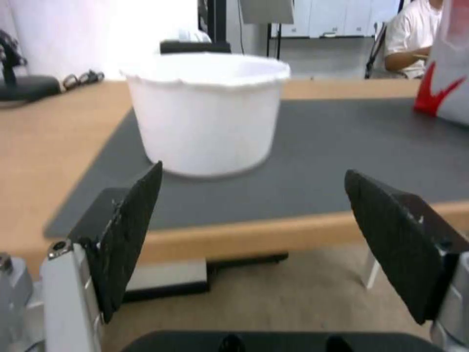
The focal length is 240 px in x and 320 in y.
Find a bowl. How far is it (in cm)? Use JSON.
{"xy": [205, 112], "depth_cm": 27.1}
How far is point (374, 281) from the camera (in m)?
1.228
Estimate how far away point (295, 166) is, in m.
0.352
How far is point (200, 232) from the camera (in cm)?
25.3
